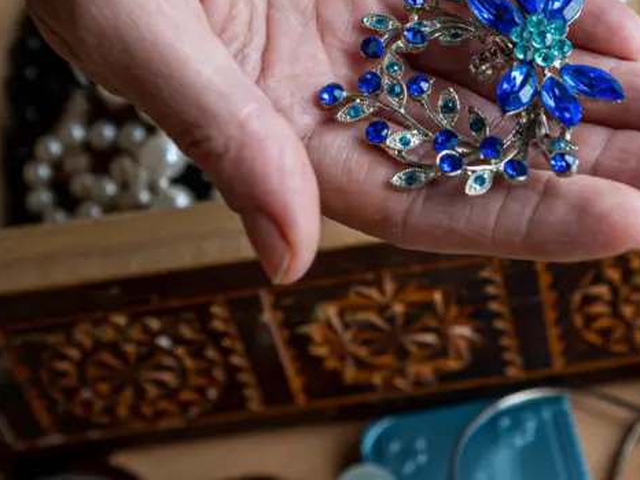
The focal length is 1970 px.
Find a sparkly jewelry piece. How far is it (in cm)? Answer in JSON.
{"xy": [504, 59], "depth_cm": 42.4}
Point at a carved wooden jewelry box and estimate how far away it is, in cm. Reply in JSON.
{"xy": [372, 301], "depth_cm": 46.3}
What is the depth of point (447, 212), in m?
0.392
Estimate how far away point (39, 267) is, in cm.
45.2
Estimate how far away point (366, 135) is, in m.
0.408
